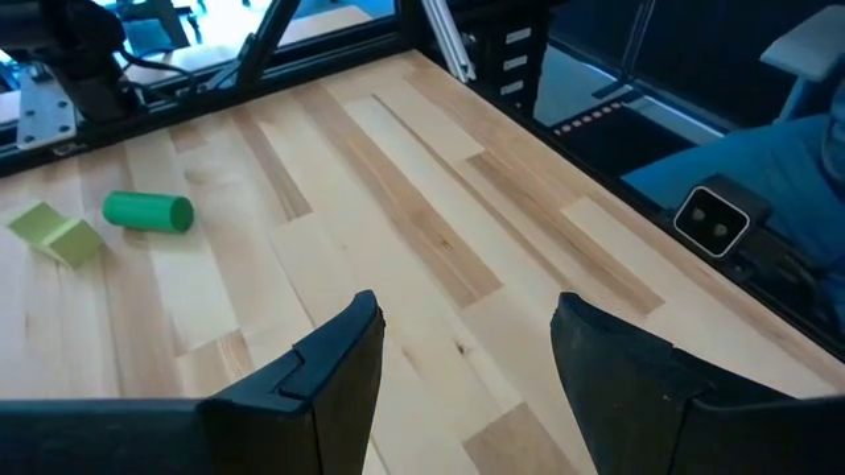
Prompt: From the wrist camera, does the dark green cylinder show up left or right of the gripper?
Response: I'm going with left.

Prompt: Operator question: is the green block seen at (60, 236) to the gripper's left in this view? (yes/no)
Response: Yes

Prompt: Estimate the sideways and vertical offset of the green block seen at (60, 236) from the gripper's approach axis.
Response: Shift 290 millimeters left and 51 millimeters down.

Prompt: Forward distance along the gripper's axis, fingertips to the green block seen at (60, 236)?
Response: I'd say 206 millimeters.

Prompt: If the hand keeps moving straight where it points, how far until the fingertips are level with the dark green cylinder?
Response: Roughly 233 millimeters ahead of the tips.

